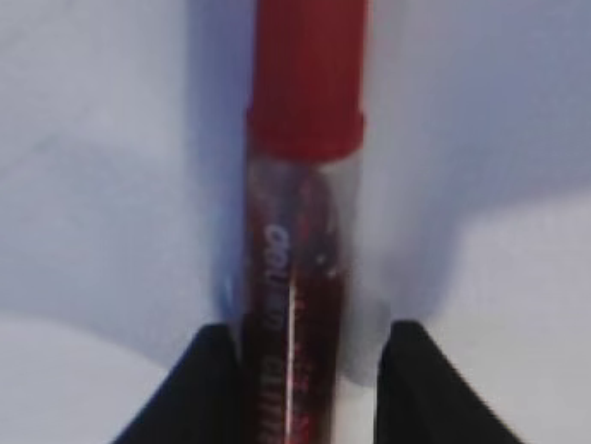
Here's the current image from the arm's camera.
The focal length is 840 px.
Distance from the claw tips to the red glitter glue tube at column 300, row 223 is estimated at 2.7 cm.
